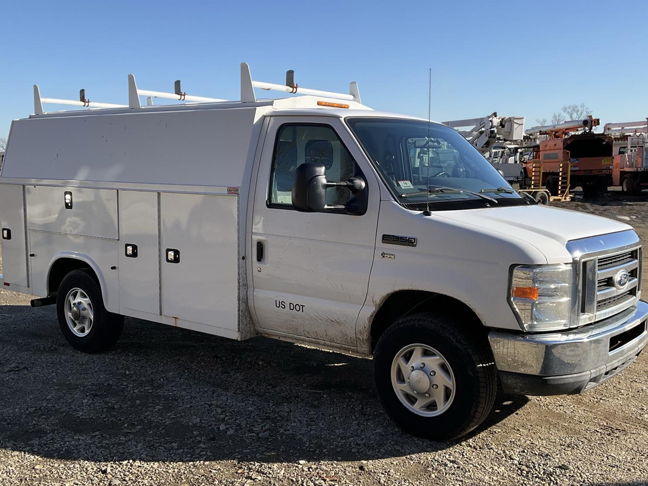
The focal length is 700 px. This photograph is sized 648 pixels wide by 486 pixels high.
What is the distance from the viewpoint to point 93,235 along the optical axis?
696cm

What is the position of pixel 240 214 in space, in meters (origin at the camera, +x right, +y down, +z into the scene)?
(-0.68, -0.23, 5.76)

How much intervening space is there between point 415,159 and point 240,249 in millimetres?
1589

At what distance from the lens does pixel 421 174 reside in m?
5.40

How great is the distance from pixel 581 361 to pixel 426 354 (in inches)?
40.2

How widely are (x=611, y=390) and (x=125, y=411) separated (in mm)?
4124

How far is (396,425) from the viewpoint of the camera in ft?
16.8

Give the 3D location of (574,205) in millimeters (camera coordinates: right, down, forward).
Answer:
(9835, -1466, 27634)

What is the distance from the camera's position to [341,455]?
187 inches

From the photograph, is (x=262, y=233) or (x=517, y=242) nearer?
(x=517, y=242)

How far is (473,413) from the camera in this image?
15.4 ft

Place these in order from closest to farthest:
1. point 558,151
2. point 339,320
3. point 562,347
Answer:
point 562,347 < point 339,320 < point 558,151

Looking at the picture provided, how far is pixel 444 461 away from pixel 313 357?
2670mm

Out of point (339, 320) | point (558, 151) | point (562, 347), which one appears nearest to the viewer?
point (562, 347)

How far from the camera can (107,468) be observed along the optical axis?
4545 mm

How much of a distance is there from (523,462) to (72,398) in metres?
3.64

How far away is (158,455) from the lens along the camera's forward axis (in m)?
4.74

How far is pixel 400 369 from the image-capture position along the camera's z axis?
5012 millimetres

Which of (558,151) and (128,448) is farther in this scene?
(558,151)

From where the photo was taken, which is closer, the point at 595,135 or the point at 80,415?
the point at 80,415

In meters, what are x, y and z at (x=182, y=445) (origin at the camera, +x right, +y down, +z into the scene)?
(-0.99, 1.42, 4.90)

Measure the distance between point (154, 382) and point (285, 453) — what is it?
6.61 ft

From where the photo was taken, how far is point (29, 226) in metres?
7.65
